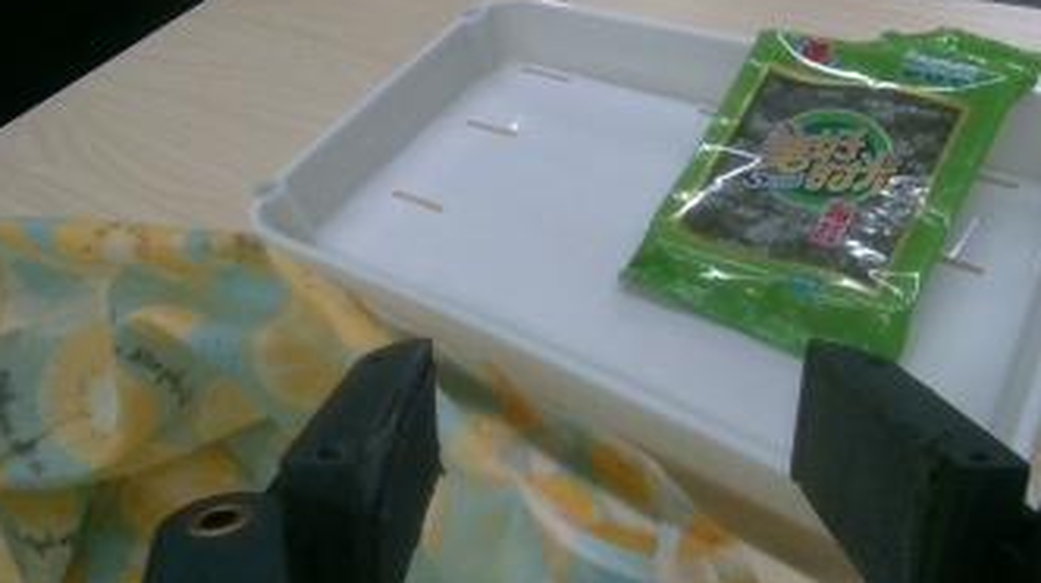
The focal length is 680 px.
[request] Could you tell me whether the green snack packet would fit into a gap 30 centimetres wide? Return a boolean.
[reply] True
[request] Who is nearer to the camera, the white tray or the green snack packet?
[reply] The green snack packet is closest.
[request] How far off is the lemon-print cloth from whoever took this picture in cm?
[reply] Maybe 20.6 centimetres.
